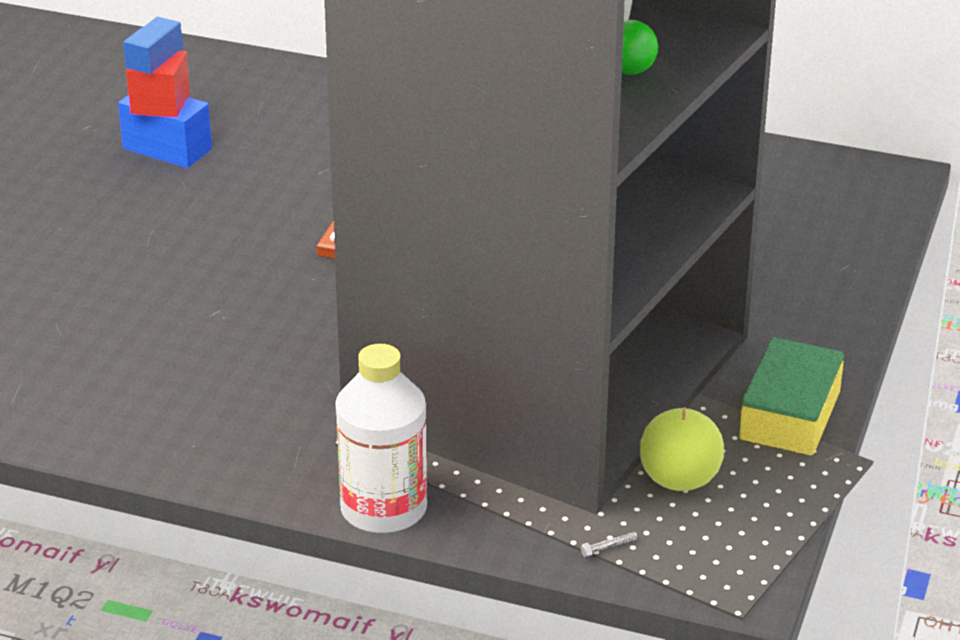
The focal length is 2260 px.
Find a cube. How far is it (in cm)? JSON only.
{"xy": [160, 88], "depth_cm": 210.5}
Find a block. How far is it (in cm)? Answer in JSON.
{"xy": [153, 45], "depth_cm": 208.4}
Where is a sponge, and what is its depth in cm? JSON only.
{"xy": [791, 396], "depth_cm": 177.9}
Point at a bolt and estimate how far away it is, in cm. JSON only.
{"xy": [606, 544], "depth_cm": 168.4}
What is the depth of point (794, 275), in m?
1.995
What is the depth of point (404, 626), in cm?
271.8
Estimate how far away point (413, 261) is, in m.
1.688
